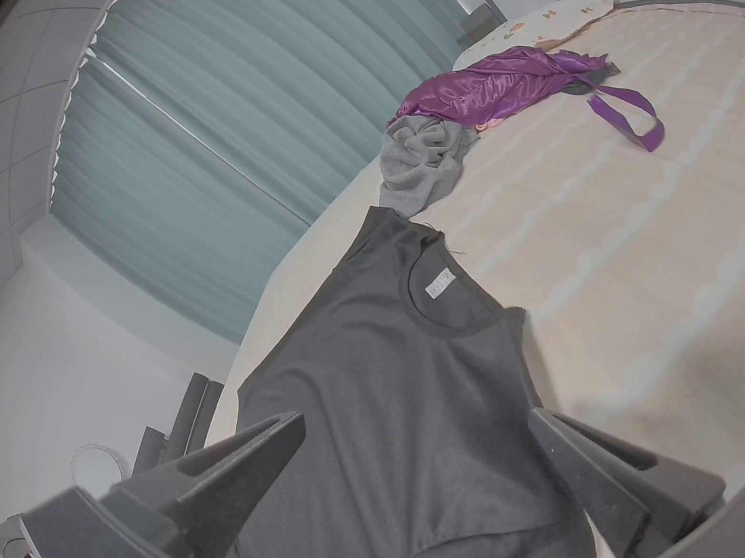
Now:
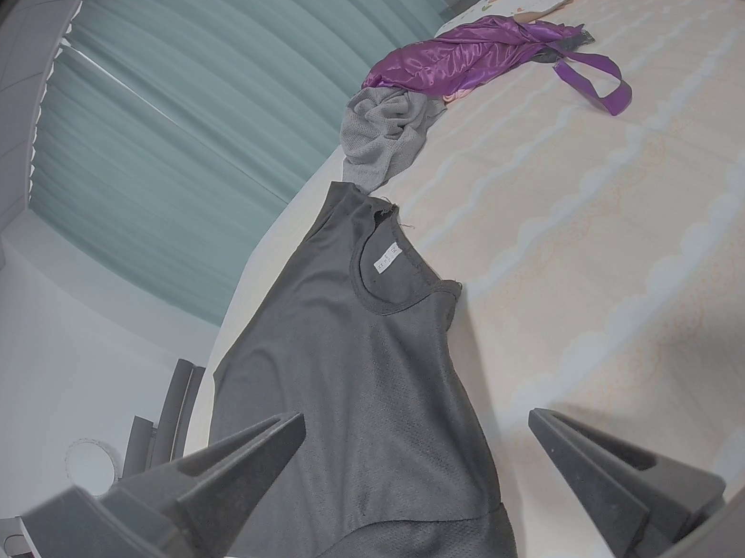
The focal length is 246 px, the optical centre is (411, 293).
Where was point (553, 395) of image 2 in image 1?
[619, 407]
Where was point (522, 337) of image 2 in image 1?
[588, 358]
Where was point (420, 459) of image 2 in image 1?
[499, 475]
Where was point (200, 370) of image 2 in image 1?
[217, 385]
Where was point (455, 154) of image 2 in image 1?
[498, 183]
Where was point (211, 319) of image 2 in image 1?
[228, 336]
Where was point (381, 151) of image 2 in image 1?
[422, 179]
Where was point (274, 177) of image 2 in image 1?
[297, 199]
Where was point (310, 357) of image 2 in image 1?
[358, 379]
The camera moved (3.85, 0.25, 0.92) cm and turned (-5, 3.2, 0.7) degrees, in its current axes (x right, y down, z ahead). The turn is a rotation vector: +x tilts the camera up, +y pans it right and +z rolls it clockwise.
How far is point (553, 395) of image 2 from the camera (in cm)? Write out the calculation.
Same point in image 1: (619, 407)
Lens distortion: too large to triangulate
Estimated depth ≈ 9.9 cm
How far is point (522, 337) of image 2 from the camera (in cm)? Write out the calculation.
Same point in image 1: (588, 358)
Lens distortion: too large to triangulate
Estimated depth ≈ 12.2 cm
